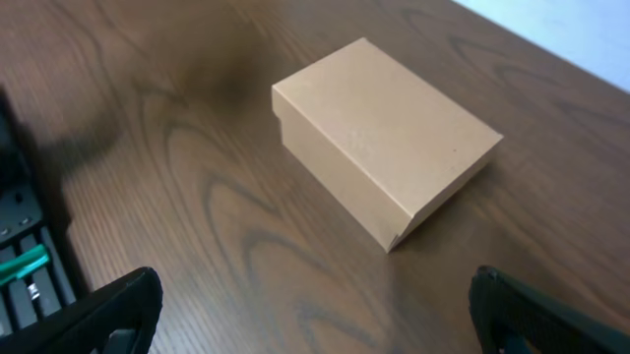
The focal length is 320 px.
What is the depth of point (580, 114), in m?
0.450
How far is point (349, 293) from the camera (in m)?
0.324
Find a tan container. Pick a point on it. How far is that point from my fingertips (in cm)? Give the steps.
Where the fingertips would meet: pixel (311, 292), depth ≈ 9.5 cm
Tan container: pixel (390, 144), depth ≈ 29.4 cm
Forward = object depth - fingertip depth = 29.4 - 9.5 = 19.9 cm
Right of the fingertips ≈ 7.2 cm
Down from the fingertips ≈ -6.4 cm
Distance = sqrt(forward^2 + right^2 + down^2) = sqrt(19.9^2 + 7.2^2 + (-6.4)^2) = 22.1 cm
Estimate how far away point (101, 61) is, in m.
0.515
